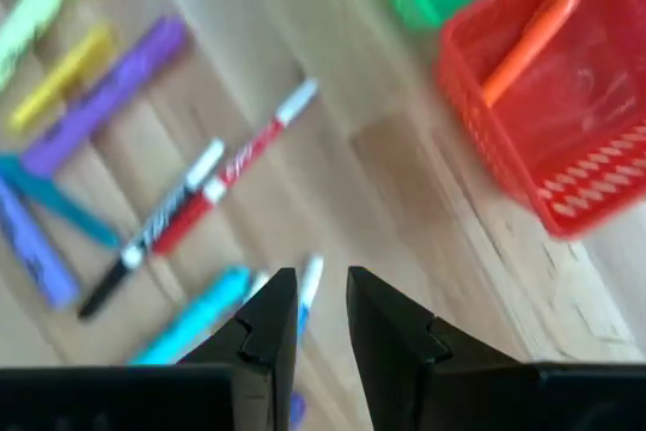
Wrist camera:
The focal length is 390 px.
1. If a robot asked for the item further left, in the camera's view, chose wrongly, which did it take, the purple marker at pixel (159,46) or the orange marker at pixel (532,47)?
The orange marker.
2. Looking through the camera, which side of the orange marker at pixel (532,47) does the purple marker at pixel (159,46) not sit on, left or right?
Right.
